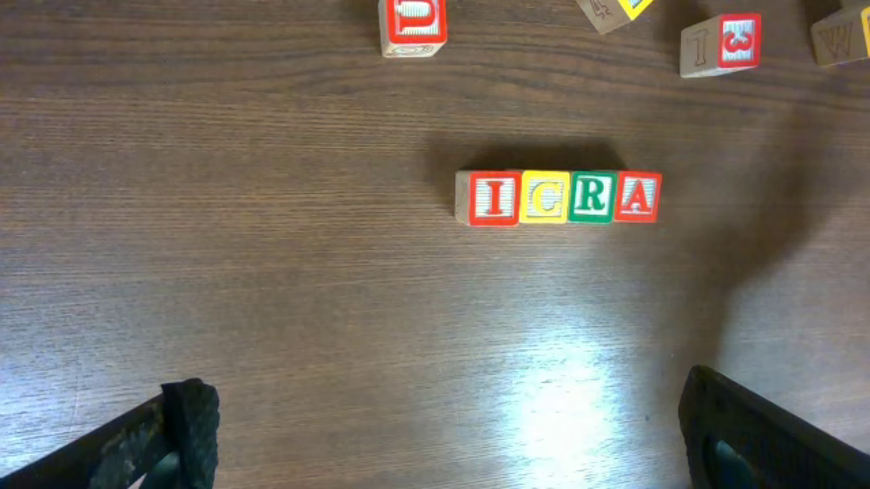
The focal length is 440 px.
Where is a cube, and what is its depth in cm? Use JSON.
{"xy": [487, 189], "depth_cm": 24.4}
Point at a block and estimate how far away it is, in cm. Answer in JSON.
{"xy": [418, 34], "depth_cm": 22.1}
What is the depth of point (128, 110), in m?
0.226
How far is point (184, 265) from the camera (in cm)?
24.5
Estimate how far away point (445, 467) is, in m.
0.307
